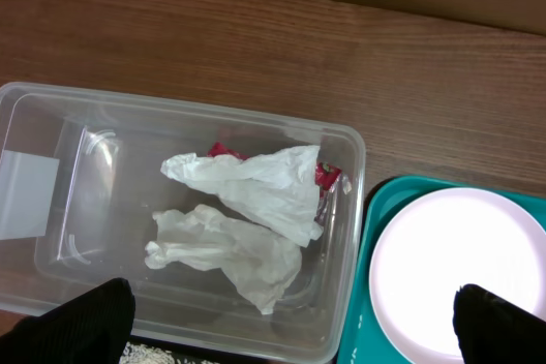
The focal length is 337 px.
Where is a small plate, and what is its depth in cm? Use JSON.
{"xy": [460, 271], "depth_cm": 34.3}
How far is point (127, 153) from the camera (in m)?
0.377
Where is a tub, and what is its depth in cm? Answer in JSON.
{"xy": [26, 115], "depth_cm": 31.0}
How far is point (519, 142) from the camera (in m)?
0.358
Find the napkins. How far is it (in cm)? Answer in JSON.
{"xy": [264, 188], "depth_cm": 31.9}
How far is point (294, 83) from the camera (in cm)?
37.7
